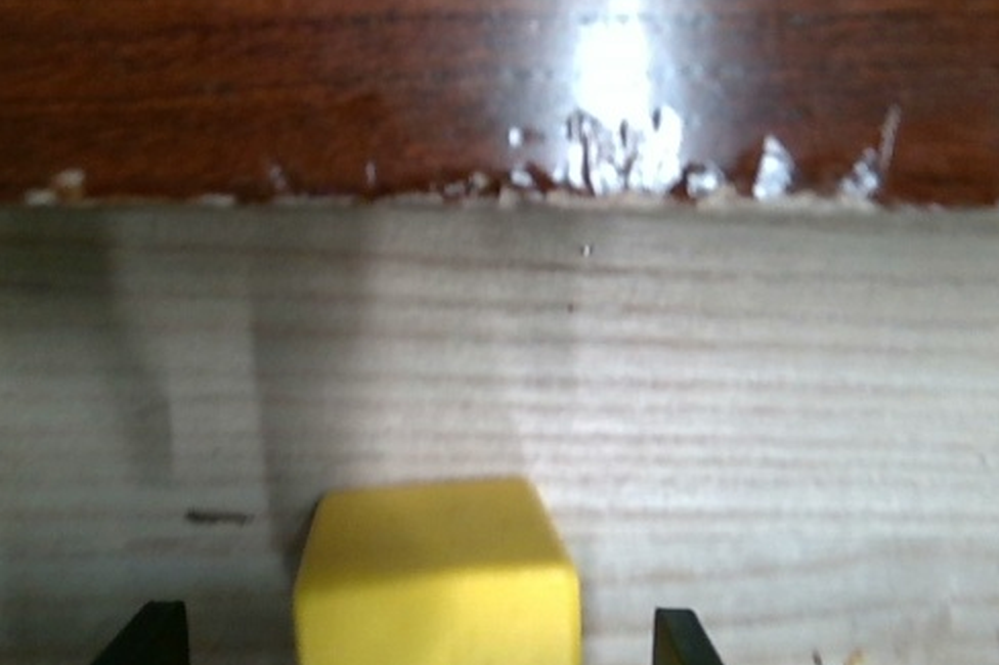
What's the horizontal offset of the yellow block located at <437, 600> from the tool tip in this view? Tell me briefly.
Best guess: 0.003 m right.

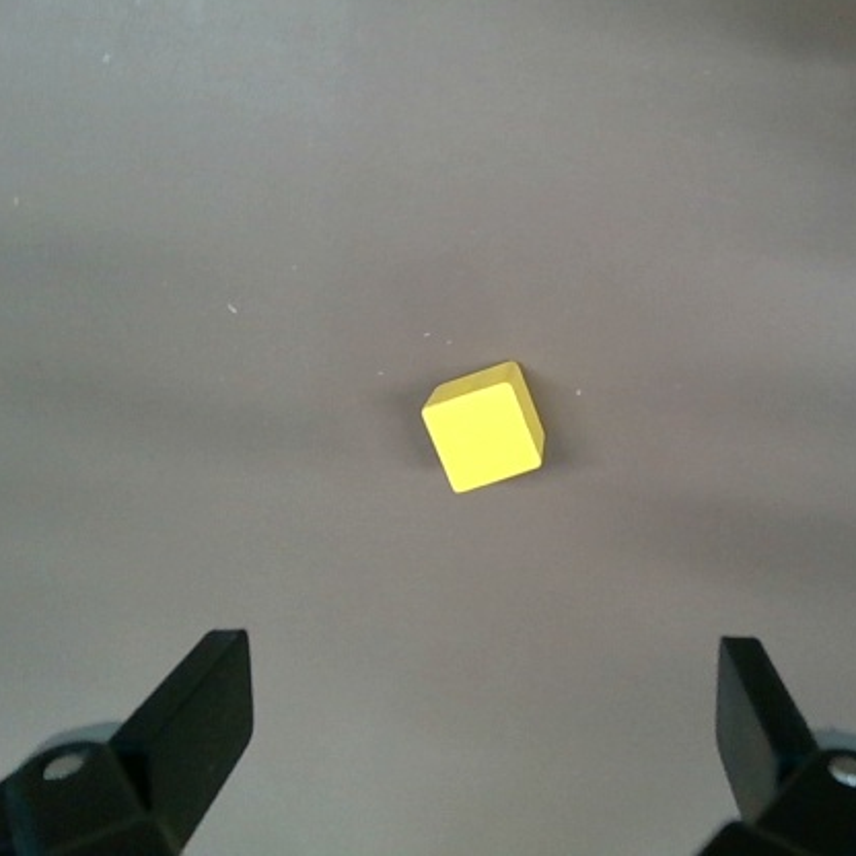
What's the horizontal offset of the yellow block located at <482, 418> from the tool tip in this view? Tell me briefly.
Best guess: 0.018 m left.

